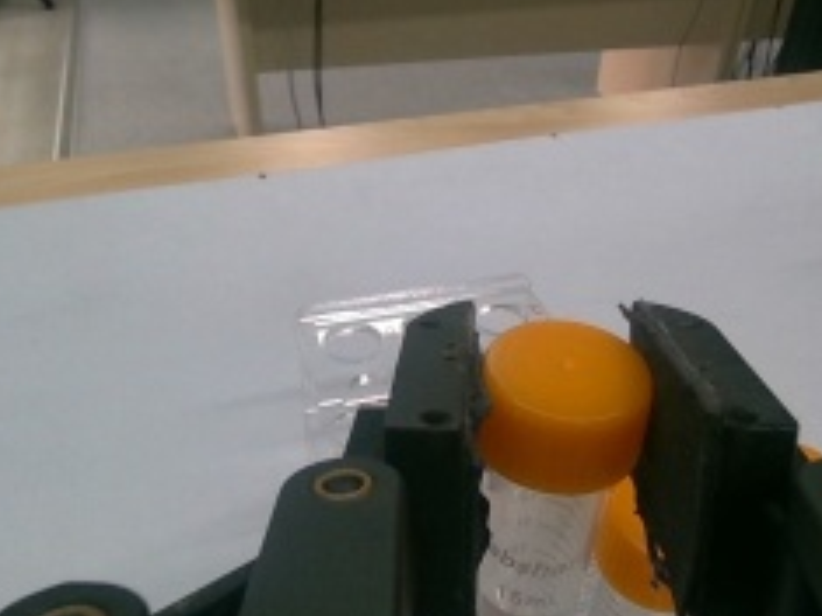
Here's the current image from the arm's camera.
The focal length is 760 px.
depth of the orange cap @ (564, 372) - 3.9 in.
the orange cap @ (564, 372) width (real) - 0.8 in.
